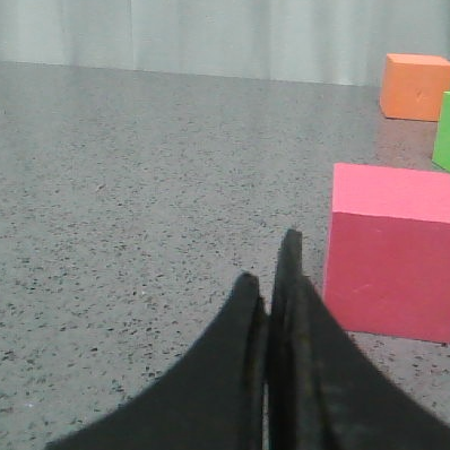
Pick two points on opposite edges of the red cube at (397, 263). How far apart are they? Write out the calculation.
Actual size ~ 8.2 cm
Edge pixels: (391, 333), (407, 169)
Size in the image = sqrt((407 - 391)**2 + (333 - 169)**2) = 165 px
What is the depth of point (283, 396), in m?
0.094
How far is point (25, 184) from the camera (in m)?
0.388
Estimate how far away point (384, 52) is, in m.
0.738
